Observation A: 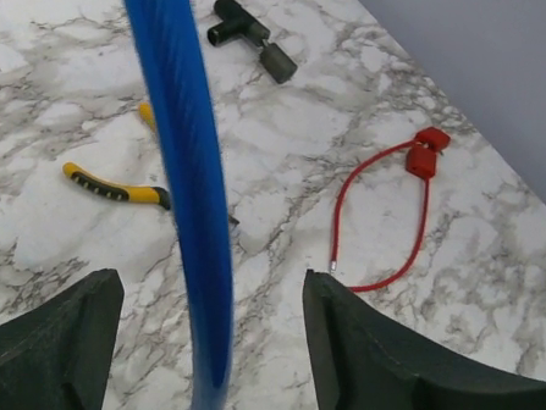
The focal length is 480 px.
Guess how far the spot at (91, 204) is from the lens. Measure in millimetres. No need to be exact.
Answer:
~401 mm.
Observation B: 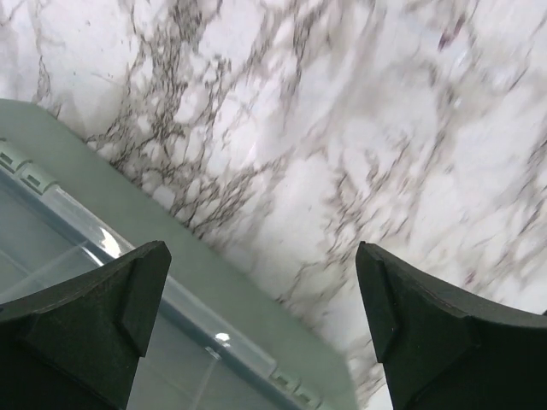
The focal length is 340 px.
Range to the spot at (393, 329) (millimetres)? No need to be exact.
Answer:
~109 mm.
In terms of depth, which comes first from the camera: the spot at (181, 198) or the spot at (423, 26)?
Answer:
The spot at (423, 26).
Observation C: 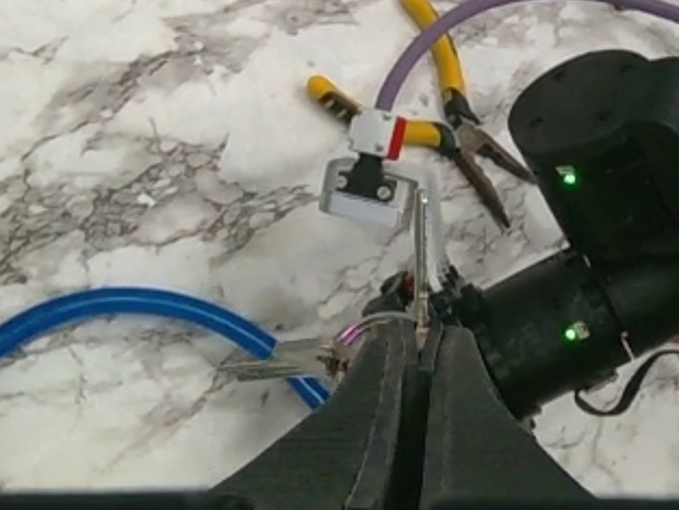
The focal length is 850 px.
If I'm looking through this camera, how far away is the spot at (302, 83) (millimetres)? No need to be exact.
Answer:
~491 mm.
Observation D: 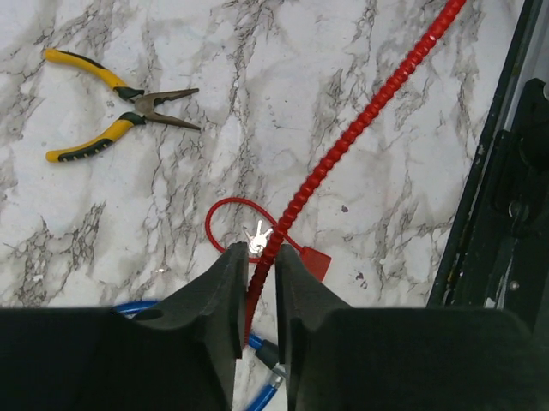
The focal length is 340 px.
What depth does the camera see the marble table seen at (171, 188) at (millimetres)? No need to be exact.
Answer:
~351 mm.
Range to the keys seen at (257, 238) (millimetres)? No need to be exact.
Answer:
~364 mm.
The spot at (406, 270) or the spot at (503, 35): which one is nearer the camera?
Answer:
The spot at (406, 270).
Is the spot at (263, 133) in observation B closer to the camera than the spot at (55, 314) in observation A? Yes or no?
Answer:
No.
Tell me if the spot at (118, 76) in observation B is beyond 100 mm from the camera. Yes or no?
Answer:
Yes.
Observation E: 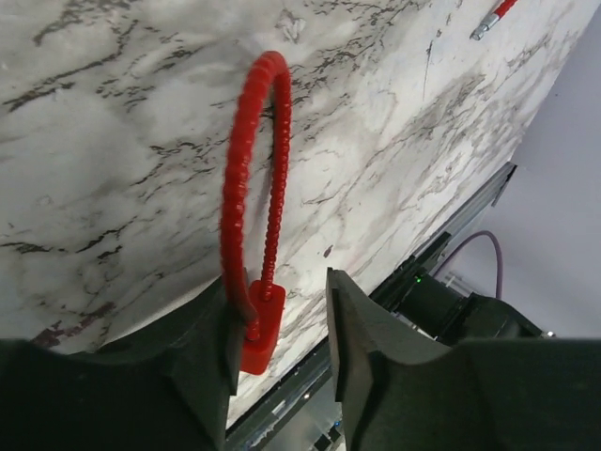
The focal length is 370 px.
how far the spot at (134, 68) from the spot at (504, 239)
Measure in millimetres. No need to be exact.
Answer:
~726 mm.
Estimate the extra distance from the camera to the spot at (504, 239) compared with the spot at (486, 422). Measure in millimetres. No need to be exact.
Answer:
~648 mm.
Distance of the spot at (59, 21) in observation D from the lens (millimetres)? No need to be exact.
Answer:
~343 mm.
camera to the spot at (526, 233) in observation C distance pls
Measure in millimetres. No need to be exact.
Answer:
~527 mm.
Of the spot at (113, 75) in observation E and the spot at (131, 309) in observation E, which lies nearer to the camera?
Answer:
The spot at (113, 75) in observation E.
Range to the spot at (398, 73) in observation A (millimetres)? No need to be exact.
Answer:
~688 mm.
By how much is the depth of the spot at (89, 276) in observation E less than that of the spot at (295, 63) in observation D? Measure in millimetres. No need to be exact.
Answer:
291 mm.
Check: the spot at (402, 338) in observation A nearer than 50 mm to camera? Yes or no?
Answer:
No.
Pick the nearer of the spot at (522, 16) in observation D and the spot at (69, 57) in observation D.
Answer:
The spot at (69, 57) in observation D.
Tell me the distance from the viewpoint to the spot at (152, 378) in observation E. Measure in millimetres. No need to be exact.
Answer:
~54 mm.
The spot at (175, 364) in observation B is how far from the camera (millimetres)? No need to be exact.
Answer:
~193 mm.
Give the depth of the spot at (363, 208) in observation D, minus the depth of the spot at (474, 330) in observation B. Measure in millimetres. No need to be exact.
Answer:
329 mm.
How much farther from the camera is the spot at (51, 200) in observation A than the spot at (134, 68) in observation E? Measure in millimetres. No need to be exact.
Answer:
307 mm.
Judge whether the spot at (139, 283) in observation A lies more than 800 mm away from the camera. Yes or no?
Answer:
No.
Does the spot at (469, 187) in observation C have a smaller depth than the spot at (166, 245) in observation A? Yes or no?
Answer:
No.
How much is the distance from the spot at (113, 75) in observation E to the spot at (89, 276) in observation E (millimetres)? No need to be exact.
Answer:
~57 mm.
